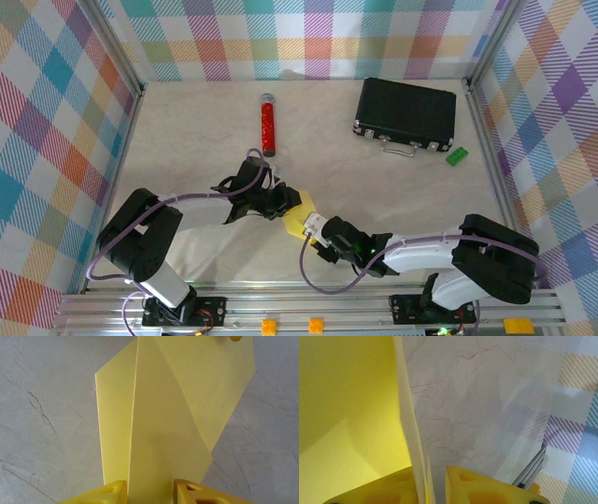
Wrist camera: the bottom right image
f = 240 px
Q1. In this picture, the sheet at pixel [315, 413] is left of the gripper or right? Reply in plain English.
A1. Horizontally, the sheet at pixel [315, 413] is offset from the gripper to the left.

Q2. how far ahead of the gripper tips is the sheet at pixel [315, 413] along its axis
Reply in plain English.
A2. The forward distance from the fingertips along the approach axis to the sheet at pixel [315, 413] is 1.6 centimeters.

